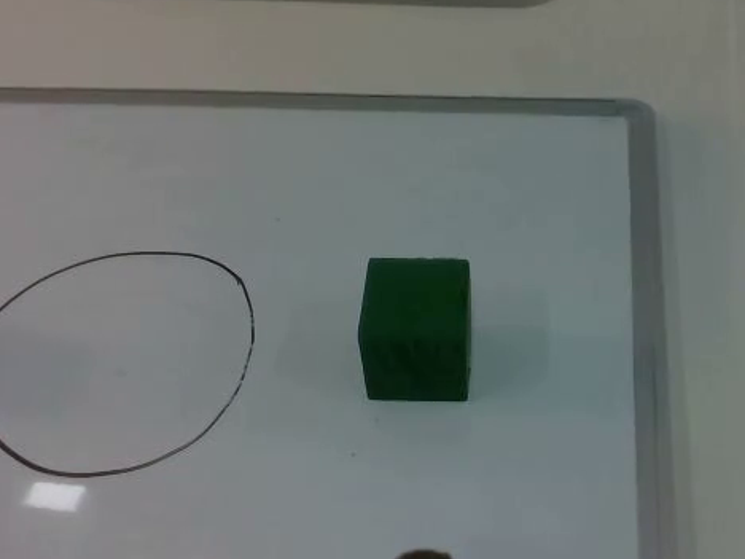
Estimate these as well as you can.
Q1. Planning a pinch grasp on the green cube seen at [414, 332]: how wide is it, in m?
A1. 0.05 m.

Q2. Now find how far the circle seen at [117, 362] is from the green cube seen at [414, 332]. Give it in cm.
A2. 17 cm.

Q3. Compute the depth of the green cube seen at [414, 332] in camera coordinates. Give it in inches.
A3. 17 in.

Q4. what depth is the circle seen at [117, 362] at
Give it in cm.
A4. 50 cm.

